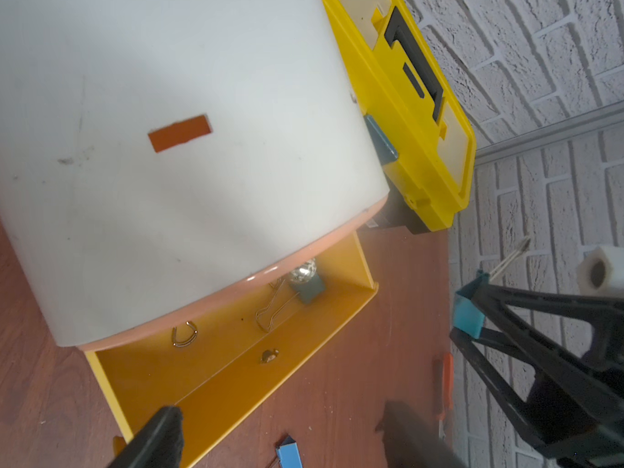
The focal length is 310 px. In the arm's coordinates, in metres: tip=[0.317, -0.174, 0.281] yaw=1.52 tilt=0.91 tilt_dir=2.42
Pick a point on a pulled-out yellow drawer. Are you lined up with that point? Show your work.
Pulled-out yellow drawer: at (211, 376)
Spot straight below the gripper: (113, 337)
Gap right in the image ≈ 0.054 m
Gap up in the image ≈ -0.023 m
Image right, in the arm's axes = (cos(yaw), sin(yaw)) = (cos(1.52), sin(1.52)) = (0.051, 0.999)
Image up, in the arm's axes = (-sin(yaw), cos(yaw)) = (-0.999, 0.051)
Move = gap right × image right + gap up × image up = 0.054 × (0.051, 0.999) + (-0.023) × (-0.999, 0.051) = (0.026, 0.053) m
New position = tip + move = (0.317, -0.174) + (0.026, 0.053) = (0.343, -0.121) m
Distance to move = √(0.026² + 0.053²) = 0.059 m
Lined up (within 0.02 m)? 0.059 ≥ 0.02, so no
